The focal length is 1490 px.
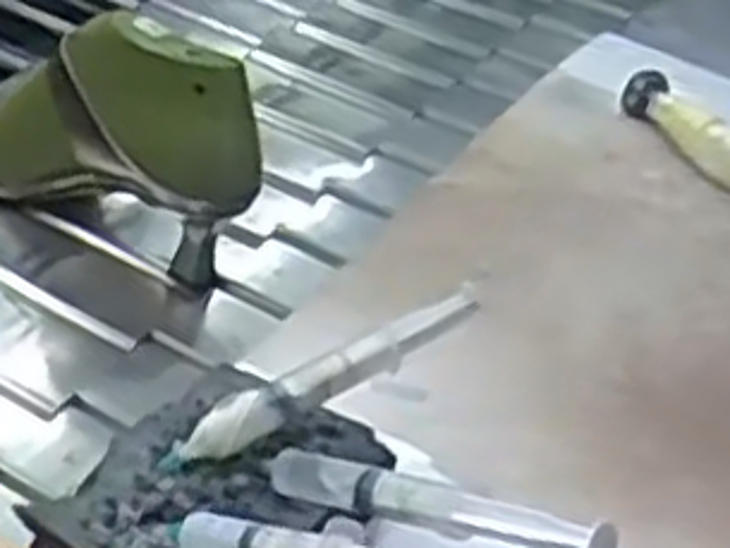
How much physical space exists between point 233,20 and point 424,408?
50.7 cm

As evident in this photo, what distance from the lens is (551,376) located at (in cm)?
69.9

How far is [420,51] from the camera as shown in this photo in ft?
3.581

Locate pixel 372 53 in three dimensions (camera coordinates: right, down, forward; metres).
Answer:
(0.004, -0.157, 1.070)

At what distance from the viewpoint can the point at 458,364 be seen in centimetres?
68.7

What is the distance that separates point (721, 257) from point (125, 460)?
1.278 ft

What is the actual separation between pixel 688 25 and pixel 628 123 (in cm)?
30.5

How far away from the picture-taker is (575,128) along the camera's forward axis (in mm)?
917

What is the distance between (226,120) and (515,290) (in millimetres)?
166

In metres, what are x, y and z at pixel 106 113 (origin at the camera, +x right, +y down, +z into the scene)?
(-0.133, -0.083, 0.758)

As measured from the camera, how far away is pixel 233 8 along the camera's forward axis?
3.618ft

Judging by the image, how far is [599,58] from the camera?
1.010 m

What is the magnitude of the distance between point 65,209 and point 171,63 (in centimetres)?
14.0

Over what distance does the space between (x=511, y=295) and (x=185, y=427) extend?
22.9 centimetres

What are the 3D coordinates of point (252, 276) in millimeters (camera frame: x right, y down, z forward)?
(-64, 1, 840)

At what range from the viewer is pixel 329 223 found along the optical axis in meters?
0.907

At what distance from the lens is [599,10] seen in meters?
1.229

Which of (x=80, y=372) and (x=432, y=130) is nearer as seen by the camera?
(x=80, y=372)

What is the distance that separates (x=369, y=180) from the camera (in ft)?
3.107
